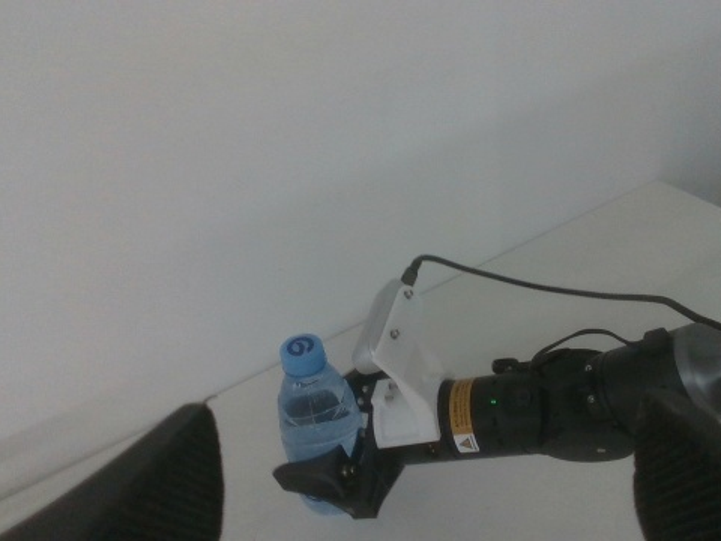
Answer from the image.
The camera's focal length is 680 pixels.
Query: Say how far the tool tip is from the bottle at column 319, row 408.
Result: 37.8 centimeters
